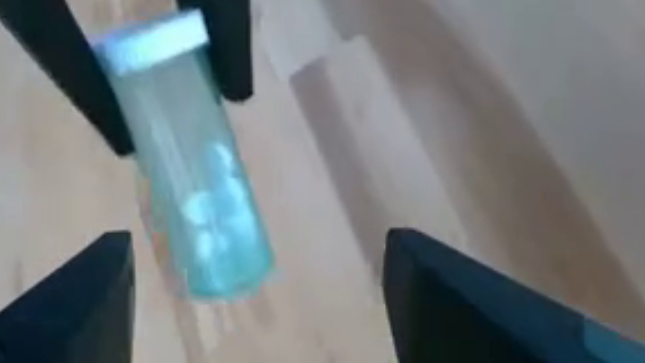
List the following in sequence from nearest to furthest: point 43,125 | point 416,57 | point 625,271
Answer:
point 625,271 < point 416,57 < point 43,125

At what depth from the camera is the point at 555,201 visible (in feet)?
1.004

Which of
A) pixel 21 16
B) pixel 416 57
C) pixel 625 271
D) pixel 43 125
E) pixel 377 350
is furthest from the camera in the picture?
pixel 43 125

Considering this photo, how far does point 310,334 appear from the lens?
327mm

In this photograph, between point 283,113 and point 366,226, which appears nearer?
point 366,226

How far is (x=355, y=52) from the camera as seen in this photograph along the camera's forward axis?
14.37 inches

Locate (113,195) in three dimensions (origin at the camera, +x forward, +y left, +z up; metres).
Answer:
(0.398, 0.117, -0.008)

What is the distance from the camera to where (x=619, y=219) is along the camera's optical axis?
0.968ft

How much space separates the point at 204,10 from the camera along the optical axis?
13.7 centimetres

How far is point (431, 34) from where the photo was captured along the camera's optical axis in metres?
0.352

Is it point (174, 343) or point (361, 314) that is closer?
point (361, 314)

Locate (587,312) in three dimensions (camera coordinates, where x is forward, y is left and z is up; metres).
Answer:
(0.289, -0.094, -0.047)

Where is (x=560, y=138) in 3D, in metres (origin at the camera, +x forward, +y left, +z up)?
(0.313, -0.094, 0.018)

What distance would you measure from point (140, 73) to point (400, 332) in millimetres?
67

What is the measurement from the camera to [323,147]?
35.5cm

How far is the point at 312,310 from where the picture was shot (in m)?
0.330

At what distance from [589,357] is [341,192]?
0.891ft

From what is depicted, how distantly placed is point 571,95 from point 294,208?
0.422 ft

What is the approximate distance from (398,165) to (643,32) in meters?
0.111

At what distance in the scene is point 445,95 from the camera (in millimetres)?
339

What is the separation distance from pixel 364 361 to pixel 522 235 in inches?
3.20

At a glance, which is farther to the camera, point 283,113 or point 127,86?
point 283,113

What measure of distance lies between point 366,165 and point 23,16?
0.233m
